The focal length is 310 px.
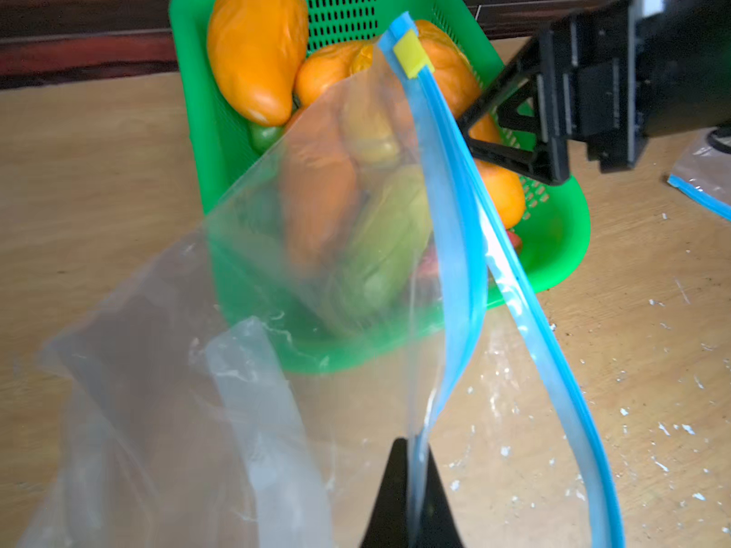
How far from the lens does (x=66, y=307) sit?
0.294m

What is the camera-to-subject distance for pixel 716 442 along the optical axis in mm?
239

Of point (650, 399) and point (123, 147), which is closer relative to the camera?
point (650, 399)

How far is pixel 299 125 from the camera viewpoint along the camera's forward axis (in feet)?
0.857

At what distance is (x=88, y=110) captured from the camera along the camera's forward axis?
0.372 m

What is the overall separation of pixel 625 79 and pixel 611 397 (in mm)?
259

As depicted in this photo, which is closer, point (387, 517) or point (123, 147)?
point (387, 517)

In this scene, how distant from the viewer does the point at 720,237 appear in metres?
0.312

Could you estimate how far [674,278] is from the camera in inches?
11.61

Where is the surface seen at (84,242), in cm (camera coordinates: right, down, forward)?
(-25.3, -2.7, 31.6)

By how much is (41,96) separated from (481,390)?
53.6 centimetres

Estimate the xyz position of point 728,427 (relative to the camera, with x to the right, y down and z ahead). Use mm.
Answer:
(338, 134, 242)

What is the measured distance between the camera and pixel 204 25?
0.901 ft

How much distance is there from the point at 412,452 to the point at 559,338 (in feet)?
0.855

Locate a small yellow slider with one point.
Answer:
[410,50]

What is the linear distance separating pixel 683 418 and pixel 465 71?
1.153ft

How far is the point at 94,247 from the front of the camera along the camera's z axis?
31.4 cm

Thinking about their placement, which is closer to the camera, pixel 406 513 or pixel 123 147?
pixel 406 513
